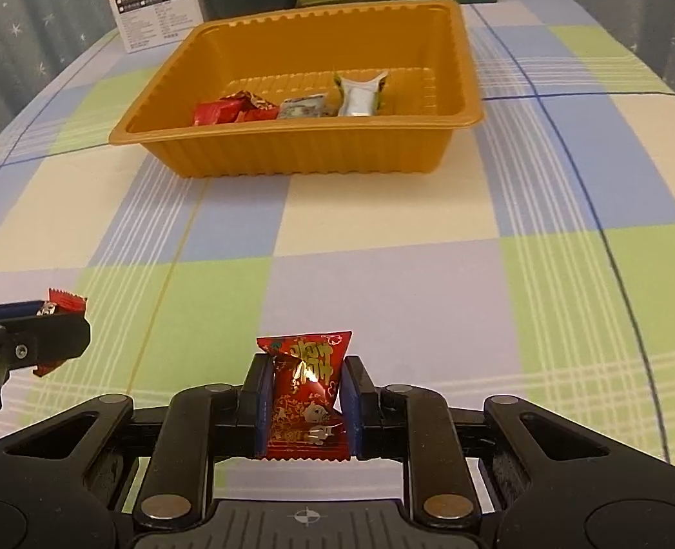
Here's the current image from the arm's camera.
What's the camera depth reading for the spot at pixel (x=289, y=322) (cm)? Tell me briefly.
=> 27.8 cm or so.
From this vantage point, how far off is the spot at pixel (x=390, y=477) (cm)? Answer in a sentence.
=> It's roughly 21.1 cm from the lens.
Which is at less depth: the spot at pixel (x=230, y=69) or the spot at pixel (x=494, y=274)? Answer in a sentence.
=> Pretty sure it's the spot at pixel (x=494, y=274).
